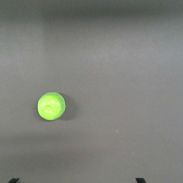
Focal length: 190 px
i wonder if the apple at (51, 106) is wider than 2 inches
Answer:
yes
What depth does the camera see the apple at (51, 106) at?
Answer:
about 49.7 centimeters
